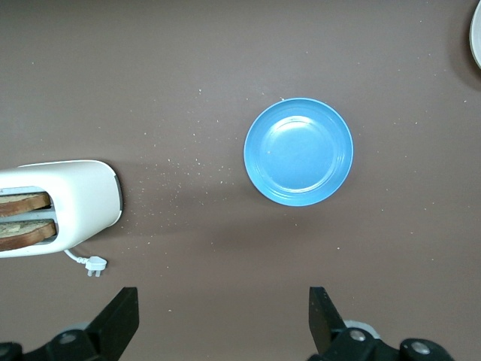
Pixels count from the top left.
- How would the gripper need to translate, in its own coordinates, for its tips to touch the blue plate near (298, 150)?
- Right by 11.4cm, up by 9.0cm, forward by 39.4cm.
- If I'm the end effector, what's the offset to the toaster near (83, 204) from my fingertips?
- Left by 23.7cm, up by 0.5cm, forward by 28.5cm.
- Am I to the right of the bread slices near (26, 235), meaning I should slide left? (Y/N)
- Y.
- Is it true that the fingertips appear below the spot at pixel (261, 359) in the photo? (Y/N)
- N.
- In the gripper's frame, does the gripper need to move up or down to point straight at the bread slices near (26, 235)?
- Down.
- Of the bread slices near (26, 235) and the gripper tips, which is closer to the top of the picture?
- The bread slices near (26, 235).
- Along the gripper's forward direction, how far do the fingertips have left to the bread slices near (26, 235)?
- 22.2cm.
